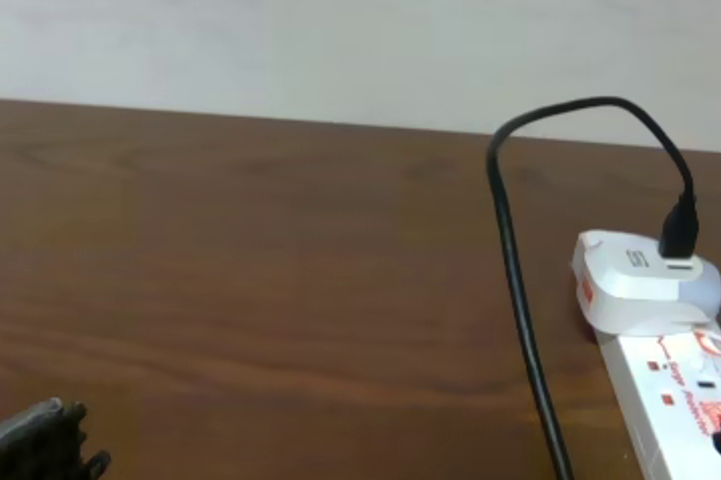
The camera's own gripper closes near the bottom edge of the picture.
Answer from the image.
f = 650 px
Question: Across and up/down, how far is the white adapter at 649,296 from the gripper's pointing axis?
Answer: Right 129 millimeters, then down 100 millimeters

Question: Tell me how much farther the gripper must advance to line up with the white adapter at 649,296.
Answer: About 213 millimeters

